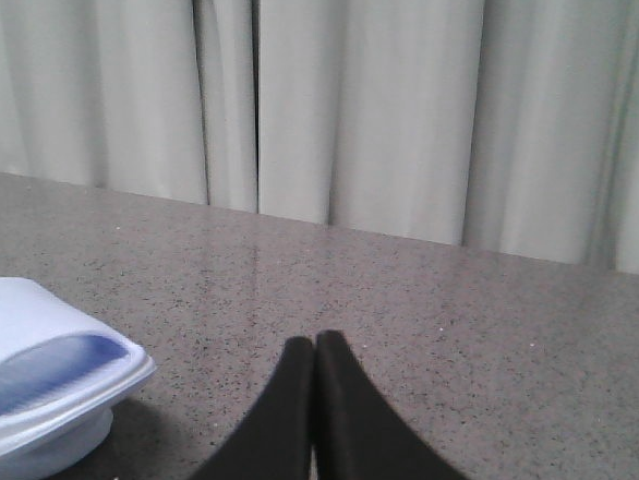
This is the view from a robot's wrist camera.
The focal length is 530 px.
What's the camera's distance to the spot at pixel <475, 475>? I need it in millimeters. Leave out the unit. -> 315
What's the camera's distance to the spot at pixel <317, 426>? I need it in millimeters. Leave out the unit. -> 91
Where along the depth axis is the spot at pixel <188, 165>, counting from the camera? I need it in millimeters. Leave out the unit. -> 715
Which of these two is further from the camera: the spot at pixel <513, 312>, the spot at pixel <40, 7>? -> spot at pixel <40, 7>
What's the z-distance of the spot at pixel <363, 314> from the camera? I need it in millimeters. Leave out the unit. -> 479
Checking: how far is the spot at pixel <400, 354> from my camera right now? I need it in millimeters. Leave out the unit. -> 424
